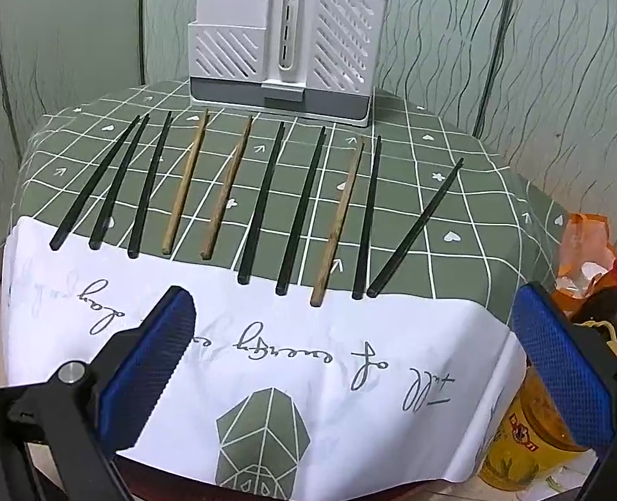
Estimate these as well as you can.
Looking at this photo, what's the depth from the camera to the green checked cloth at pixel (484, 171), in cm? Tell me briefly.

It's about 40.7 cm away.

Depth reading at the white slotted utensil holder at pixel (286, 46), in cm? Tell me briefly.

That's 41.9 cm.

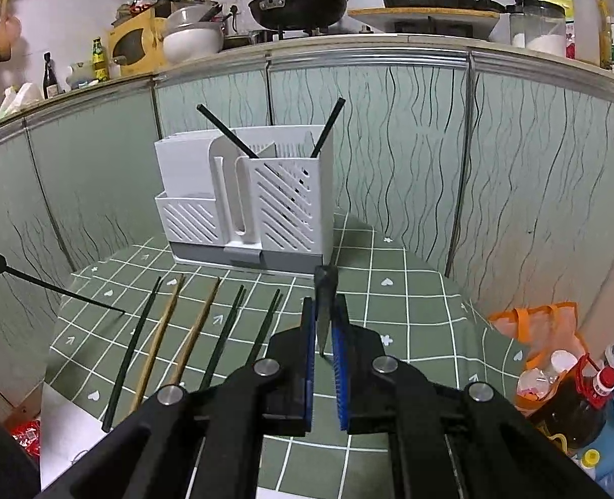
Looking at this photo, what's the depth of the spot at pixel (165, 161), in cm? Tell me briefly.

It's about 38.6 cm away.

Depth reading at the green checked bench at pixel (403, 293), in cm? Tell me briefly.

That's 37.2 cm.

